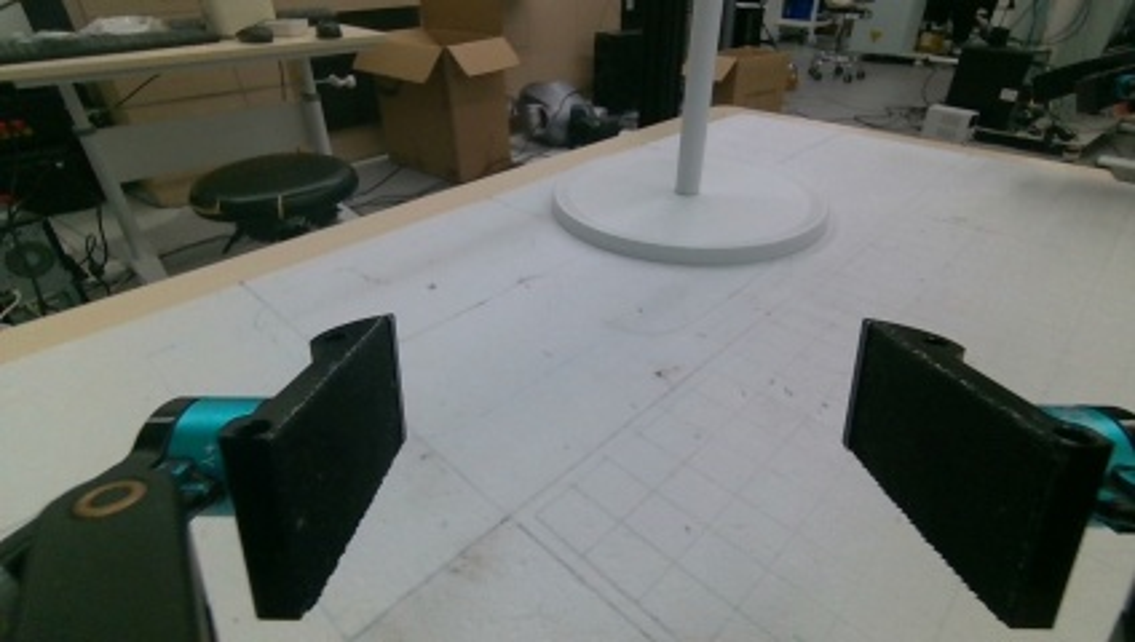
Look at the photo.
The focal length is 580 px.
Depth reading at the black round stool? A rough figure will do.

1069 mm.

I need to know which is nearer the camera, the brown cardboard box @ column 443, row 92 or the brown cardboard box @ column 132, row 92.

The brown cardboard box @ column 132, row 92.

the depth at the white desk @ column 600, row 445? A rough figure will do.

243 mm.

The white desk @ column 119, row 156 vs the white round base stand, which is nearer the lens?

The white round base stand.

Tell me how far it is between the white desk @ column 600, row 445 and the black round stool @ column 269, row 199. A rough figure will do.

1039 mm.

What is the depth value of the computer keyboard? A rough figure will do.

1216 mm.

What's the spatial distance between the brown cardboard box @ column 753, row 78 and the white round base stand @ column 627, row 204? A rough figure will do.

2717 mm.

